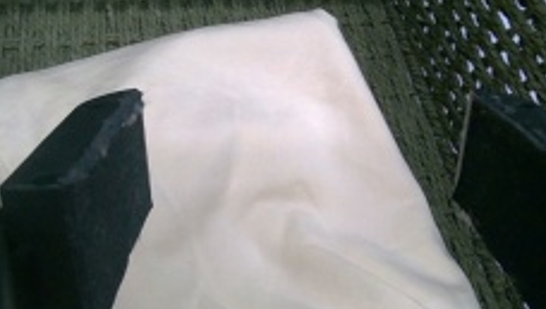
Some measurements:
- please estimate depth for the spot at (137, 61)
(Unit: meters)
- Estimated at 0.218 m.
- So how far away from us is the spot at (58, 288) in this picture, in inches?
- The spot at (58, 288) sits about 3.0 in away.
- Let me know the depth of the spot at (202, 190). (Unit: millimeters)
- The camera is 198 mm from the spot at (202, 190).
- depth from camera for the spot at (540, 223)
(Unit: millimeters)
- Its depth is about 85 mm.
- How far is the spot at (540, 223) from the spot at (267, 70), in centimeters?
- ~16.1 cm
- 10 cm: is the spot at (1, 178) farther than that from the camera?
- Yes.
